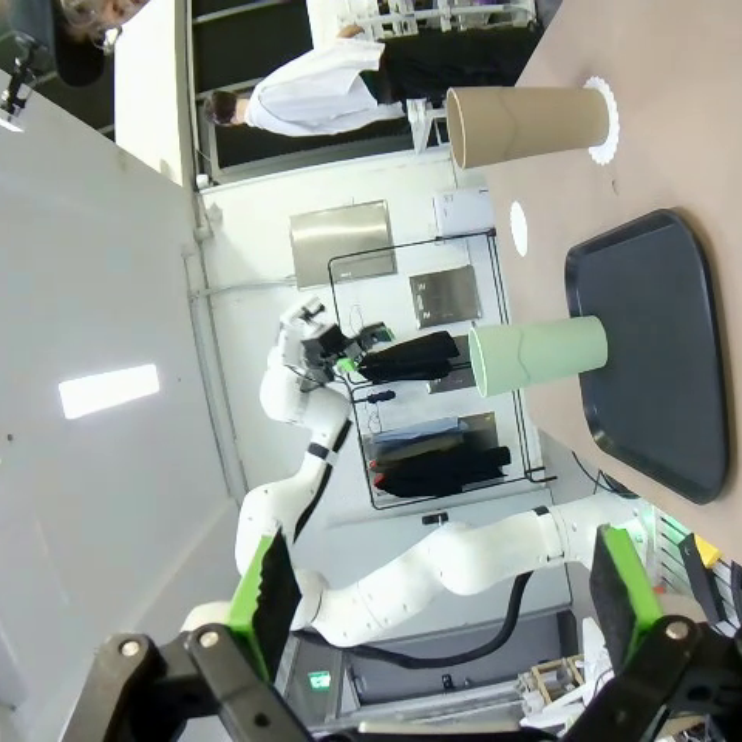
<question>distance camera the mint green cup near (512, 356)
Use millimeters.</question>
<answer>631 mm</answer>
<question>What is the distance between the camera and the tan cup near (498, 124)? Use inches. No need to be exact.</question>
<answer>19 in</answer>
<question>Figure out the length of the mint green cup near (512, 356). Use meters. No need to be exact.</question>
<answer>0.17 m</answer>
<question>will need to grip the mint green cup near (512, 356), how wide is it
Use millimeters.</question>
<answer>69 mm</answer>
